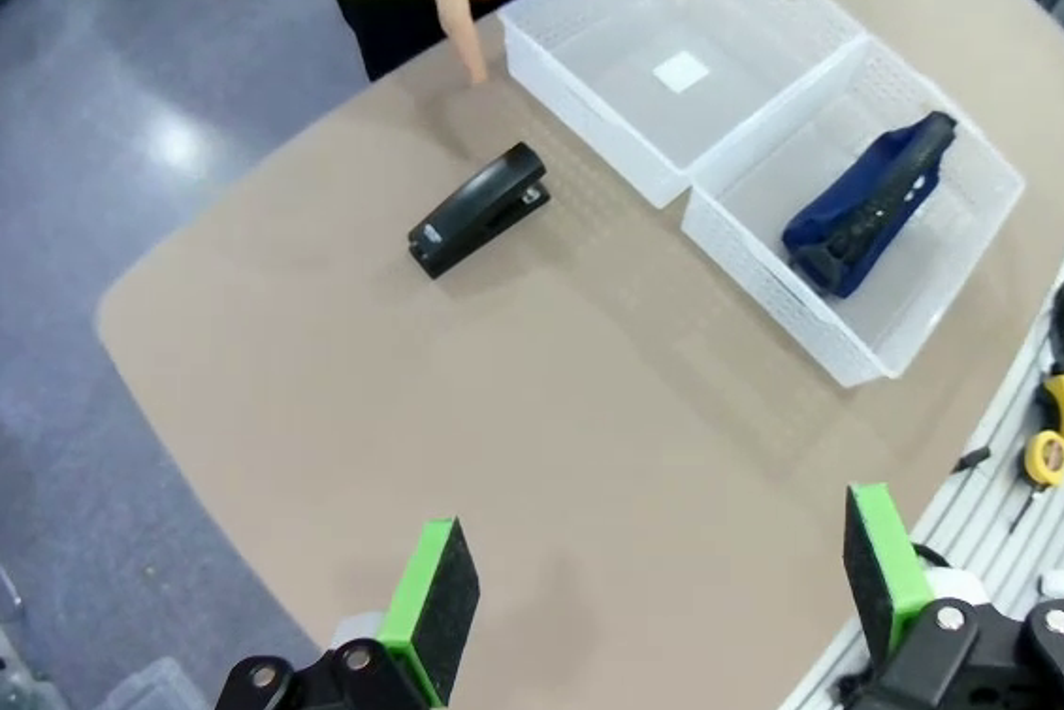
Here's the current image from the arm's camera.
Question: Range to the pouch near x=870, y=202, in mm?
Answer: 493 millimeters

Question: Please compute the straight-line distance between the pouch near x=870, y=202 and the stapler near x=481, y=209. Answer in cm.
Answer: 29.4 centimeters

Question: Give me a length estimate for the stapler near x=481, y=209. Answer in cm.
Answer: 11.8 centimeters

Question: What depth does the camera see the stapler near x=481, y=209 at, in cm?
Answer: 48.6 centimeters

